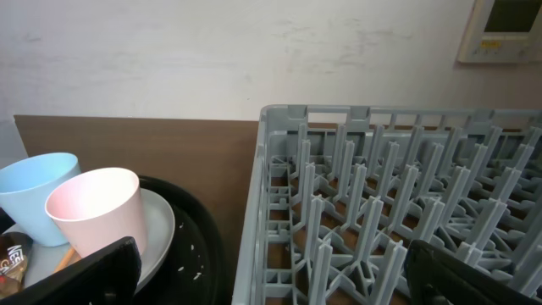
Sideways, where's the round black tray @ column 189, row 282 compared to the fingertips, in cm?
7.7 cm left, approximately.
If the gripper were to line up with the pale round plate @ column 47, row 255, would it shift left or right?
The pale round plate @ column 47, row 255? left.
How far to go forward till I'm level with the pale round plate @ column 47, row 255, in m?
Estimated 0.143 m.
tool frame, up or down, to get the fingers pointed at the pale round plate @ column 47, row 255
Go down.
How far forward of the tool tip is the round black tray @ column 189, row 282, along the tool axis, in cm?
About 11.4 cm, forward only.
